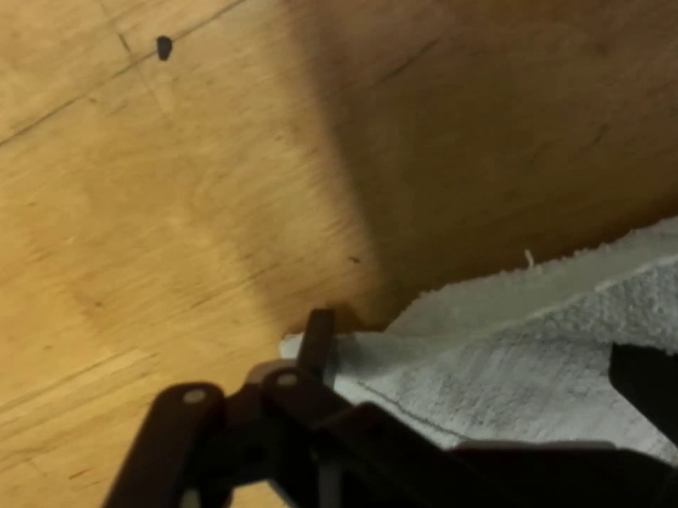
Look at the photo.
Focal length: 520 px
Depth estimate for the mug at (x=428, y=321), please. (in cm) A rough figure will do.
Not in frame.
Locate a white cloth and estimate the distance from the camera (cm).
(x=524, y=394), 15cm
